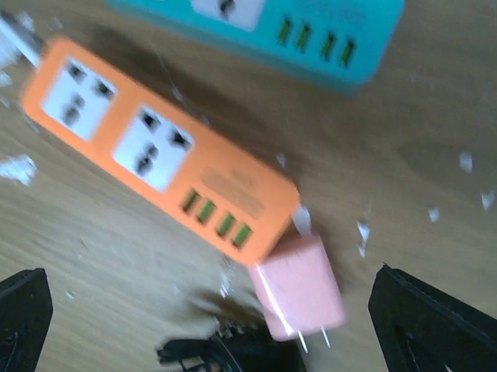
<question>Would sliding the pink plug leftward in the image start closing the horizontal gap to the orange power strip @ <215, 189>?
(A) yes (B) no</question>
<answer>A</answer>
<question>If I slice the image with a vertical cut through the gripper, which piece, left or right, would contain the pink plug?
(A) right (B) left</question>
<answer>A</answer>
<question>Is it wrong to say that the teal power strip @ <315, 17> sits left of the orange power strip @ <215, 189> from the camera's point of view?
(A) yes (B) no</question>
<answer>A</answer>
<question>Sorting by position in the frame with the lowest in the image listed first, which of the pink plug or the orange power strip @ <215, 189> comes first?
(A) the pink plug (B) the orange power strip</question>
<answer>A</answer>
